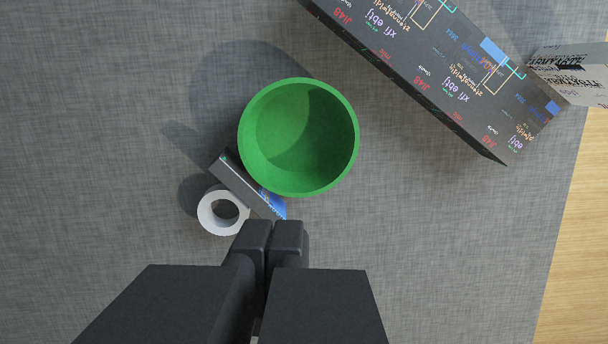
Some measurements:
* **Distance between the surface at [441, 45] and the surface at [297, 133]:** 15cm
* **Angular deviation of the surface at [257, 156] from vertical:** 21 deg
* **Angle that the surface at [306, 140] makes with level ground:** 0 deg
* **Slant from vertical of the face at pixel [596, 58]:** 0 deg
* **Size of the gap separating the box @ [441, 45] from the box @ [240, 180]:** 15cm
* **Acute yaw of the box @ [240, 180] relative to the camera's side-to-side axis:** 48 deg
